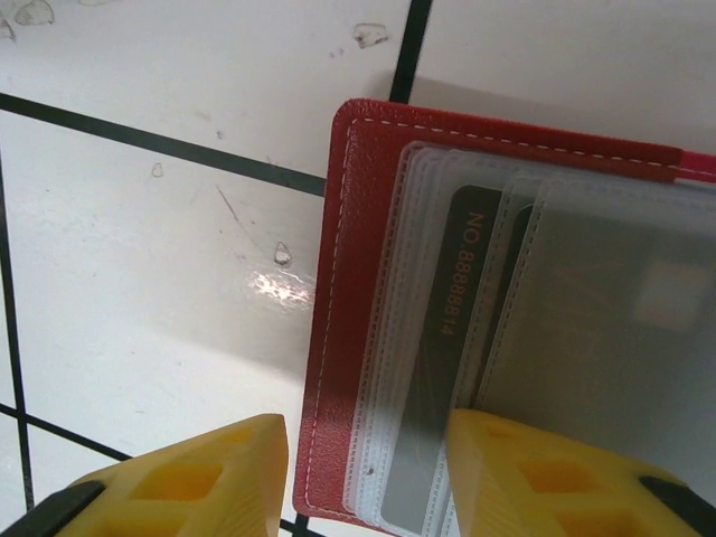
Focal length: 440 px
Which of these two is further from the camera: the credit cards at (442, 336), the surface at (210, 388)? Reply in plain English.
I think the surface at (210, 388).
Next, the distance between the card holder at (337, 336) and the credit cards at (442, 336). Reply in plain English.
Close to 22 mm.
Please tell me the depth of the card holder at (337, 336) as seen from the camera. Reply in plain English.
Approximately 93 mm.
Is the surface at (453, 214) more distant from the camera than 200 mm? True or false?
false
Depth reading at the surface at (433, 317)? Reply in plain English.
About 84 mm.
